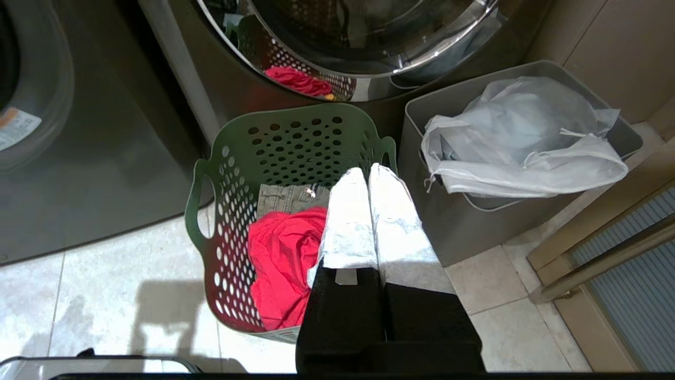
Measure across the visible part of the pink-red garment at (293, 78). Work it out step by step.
Physical size ~ 11.6 cm
Endpoints: (269, 68), (329, 93)
Apparent size = sqrt((329 - 269)**2 + (93 - 68)**2) = 65 px
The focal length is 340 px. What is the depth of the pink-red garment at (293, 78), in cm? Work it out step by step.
Depth = focal length * physical size / apparent size = 340 * 11.6 / 65 = 60.7 cm
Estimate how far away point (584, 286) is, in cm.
70.8
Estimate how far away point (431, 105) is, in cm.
69.1
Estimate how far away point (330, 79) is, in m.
0.60
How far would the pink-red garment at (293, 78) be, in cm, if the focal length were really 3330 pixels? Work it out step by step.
Depth = focal length * physical size / apparent size = 3330 * 11.6 / 65 = 594.3 cm
